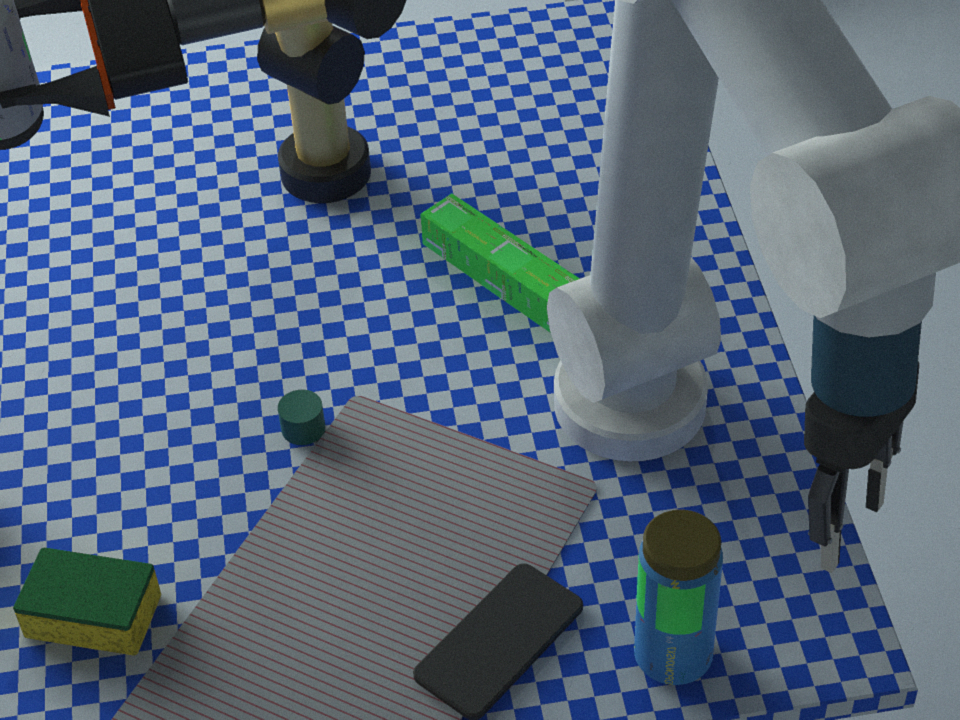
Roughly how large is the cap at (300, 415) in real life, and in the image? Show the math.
Physical size ≈ 4.7 cm
Opposite edges: (297, 390), (305, 444)
Size in pixels = √((305 - 297)² + (444 - 390)²) = 55 px
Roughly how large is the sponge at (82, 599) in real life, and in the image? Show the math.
Physical size ≈ 10.6 cm
Opposite edges: (21, 590), (154, 611)
Size in pixels = √((154 - 21)² + (611 - 590)²) = 135 px
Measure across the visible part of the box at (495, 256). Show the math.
Physical size ≈ 5.6 cm
Opposite edges: (479, 282), (511, 233)
Size in pixels = √((511 - 479)² + (282 - 233)²) = 59 px
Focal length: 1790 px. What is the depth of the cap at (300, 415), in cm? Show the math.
Distance from the camera = focal length × physical size / size in pixels = 1790 × 4.7 / 55 = 153.0 cm
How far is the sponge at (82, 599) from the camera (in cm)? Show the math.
Distance from the camera = focal length × physical size / size in pixels = 1790 × 10.6 / 135 = 140.5 cm
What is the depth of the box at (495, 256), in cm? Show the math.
Distance from the camera = focal length × physical size / size in pixels = 1790 × 5.6 / 59 = 169.9 cm
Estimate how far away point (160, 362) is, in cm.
164.6
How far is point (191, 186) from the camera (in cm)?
181.3
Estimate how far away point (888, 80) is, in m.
3.364
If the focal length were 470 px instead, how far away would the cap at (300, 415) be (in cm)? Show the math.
Distance from the camera = focal length × physical size / size in pixels = 470 × 4.7 / 55 = 40.2 cm
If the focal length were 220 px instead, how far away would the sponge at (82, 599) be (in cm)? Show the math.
Distance from the camera = focal length × physical size / size in pixels = 220 × 10.6 / 135 = 17.3 cm
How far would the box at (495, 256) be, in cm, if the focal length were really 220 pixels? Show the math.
Distance from the camera = focal length × physical size / size in pixels = 220 × 5.6 / 59 = 20.9 cm
